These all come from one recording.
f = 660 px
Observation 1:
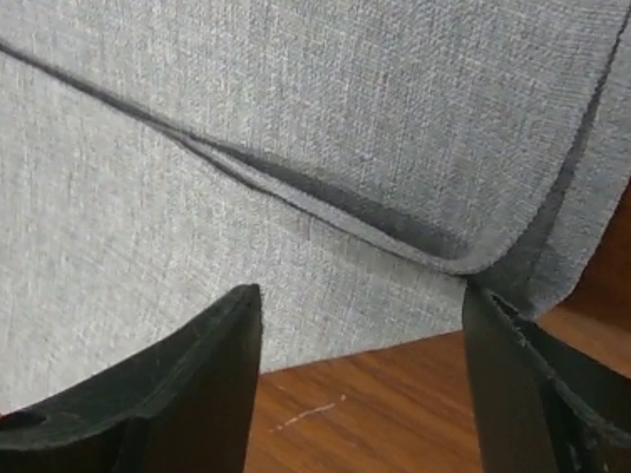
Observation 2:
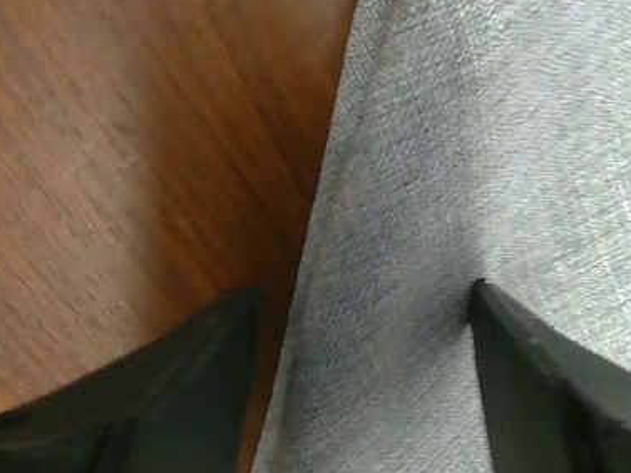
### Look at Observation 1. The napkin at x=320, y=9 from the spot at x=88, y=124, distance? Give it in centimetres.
9.2

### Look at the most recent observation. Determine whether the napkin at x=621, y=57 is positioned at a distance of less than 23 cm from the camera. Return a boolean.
True

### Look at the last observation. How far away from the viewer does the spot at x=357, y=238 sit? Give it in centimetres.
14.1

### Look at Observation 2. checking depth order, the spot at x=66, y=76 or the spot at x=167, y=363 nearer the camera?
spot at x=167, y=363

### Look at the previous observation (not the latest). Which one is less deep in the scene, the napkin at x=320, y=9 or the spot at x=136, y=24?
napkin at x=320, y=9

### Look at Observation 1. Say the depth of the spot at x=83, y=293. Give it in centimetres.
24.4

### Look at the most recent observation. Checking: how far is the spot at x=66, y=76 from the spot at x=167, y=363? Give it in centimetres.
6.7

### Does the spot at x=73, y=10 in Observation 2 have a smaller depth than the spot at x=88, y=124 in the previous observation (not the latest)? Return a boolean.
True

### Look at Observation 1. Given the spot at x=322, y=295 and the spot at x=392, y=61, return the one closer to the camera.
spot at x=392, y=61

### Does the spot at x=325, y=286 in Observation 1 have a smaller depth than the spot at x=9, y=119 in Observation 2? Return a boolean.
False

